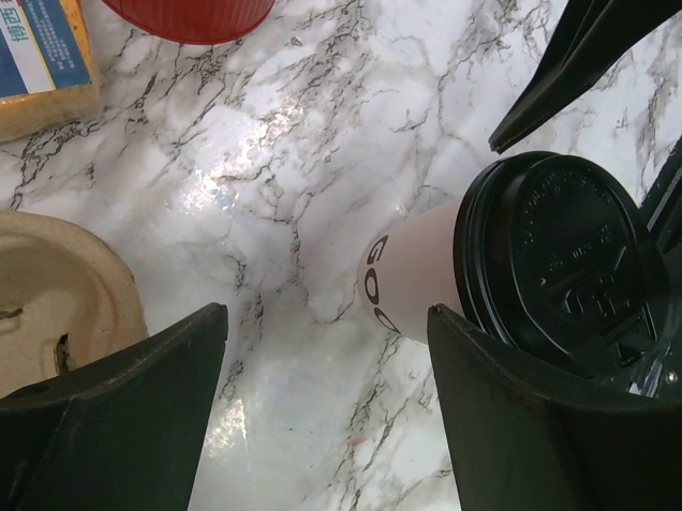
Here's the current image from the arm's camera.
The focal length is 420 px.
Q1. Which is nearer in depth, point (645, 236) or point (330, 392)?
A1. Point (645, 236).

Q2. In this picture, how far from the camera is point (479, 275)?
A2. 5.3in.

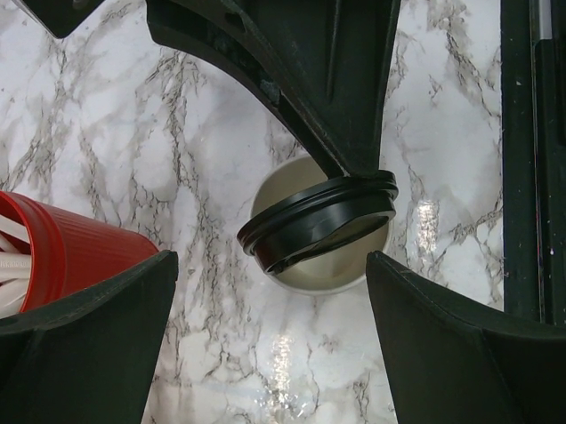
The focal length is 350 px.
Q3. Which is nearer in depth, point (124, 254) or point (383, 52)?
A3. Point (383, 52).

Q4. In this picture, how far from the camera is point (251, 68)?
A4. 6.4in.

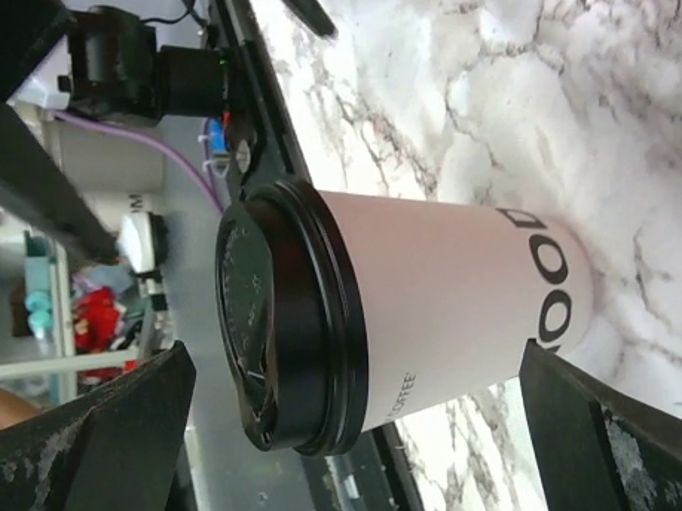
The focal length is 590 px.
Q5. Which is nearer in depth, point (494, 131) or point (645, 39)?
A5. Point (645, 39).

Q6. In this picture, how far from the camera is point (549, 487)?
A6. 4.8in.

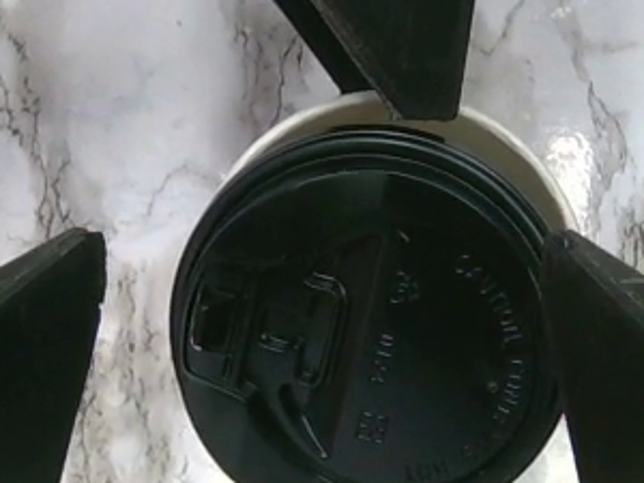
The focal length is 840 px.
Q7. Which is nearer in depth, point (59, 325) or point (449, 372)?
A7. Point (59, 325).

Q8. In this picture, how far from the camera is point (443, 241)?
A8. 6.5in.

